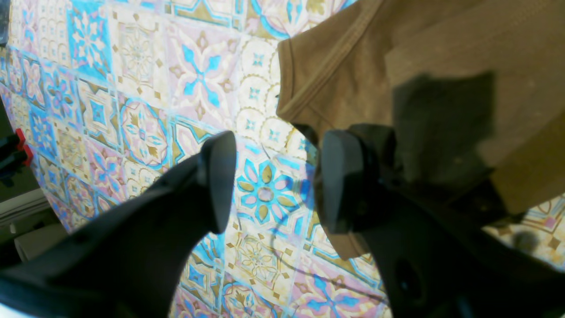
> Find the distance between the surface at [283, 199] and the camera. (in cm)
23.6
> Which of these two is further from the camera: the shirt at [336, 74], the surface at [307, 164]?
surface at [307, 164]
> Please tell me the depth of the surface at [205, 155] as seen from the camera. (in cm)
8.7
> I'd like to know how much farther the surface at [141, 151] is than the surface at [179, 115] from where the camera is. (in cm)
4.9
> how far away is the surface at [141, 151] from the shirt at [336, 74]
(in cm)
27.1
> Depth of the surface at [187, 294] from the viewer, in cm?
36.9
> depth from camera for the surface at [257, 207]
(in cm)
25.2
